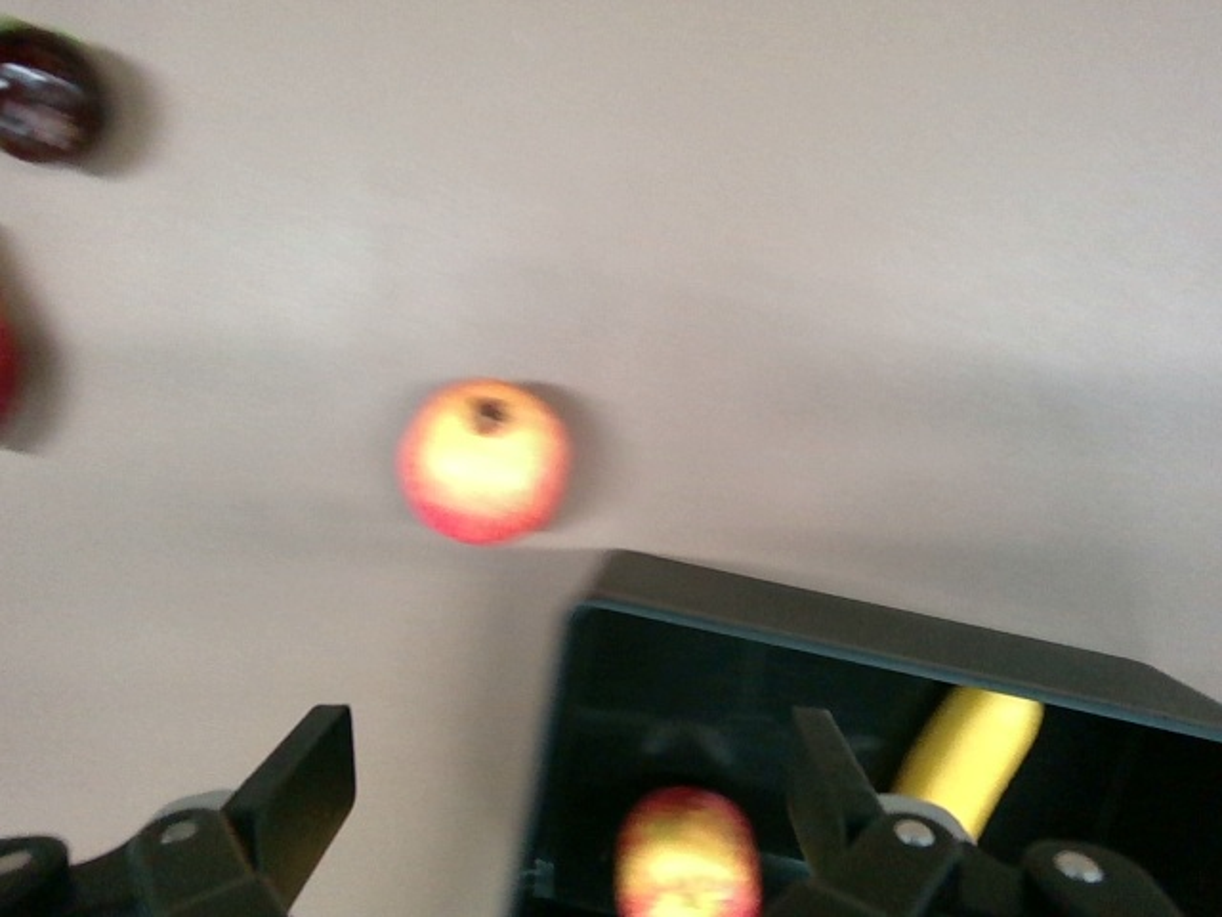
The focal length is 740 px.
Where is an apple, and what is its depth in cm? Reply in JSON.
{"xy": [485, 449], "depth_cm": 32.1}
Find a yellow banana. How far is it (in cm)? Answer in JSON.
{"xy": [974, 744], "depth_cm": 36.2}
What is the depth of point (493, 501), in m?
0.325
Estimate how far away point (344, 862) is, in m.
0.451
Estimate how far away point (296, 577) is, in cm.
41.9
